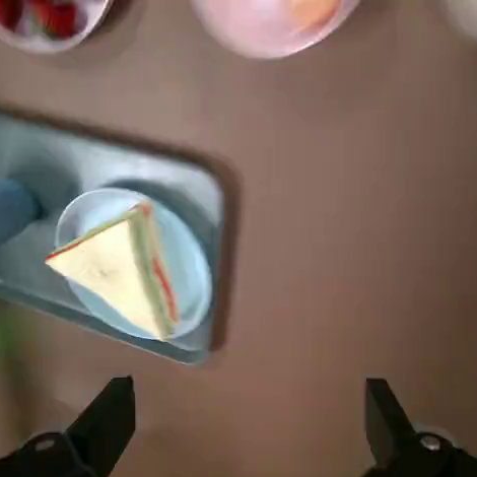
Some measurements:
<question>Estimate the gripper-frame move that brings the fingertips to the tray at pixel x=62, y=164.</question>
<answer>Getting the fingertips onto the tray requires moving 21 cm left, 11 cm up and 26 cm forward.</answer>
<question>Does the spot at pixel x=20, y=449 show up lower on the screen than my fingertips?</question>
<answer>Yes.</answer>
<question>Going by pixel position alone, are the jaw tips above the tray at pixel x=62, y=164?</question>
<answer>No.</answer>
